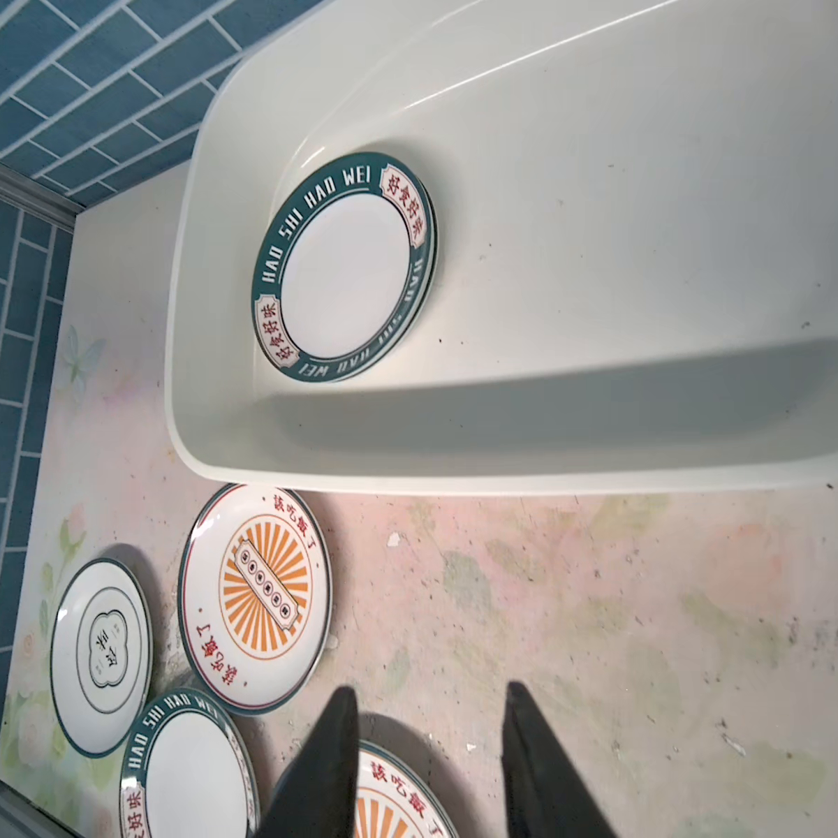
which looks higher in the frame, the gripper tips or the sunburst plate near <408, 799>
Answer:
The gripper tips.
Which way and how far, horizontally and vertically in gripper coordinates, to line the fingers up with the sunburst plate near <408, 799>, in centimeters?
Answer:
Left 0.5 cm, then down 26.3 cm.
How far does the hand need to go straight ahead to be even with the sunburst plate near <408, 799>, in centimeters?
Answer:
Approximately 11.9 cm.
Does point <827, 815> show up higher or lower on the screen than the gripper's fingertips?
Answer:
Lower.
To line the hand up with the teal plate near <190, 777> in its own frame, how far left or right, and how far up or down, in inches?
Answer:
Left 7.8 in, then down 13.8 in.
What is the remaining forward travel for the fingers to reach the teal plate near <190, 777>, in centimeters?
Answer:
Approximately 17.9 cm.
